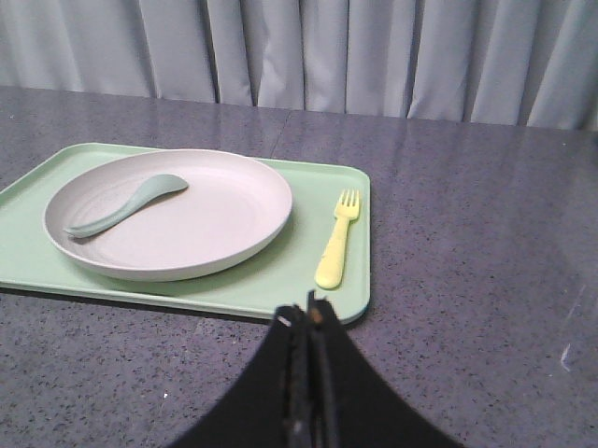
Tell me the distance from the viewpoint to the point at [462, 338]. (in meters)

0.339

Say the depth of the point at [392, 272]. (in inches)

15.8

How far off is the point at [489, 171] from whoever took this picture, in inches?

23.2

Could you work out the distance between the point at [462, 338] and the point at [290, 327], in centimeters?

27.8

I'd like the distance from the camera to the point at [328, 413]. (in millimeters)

69

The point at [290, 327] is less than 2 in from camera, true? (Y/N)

N

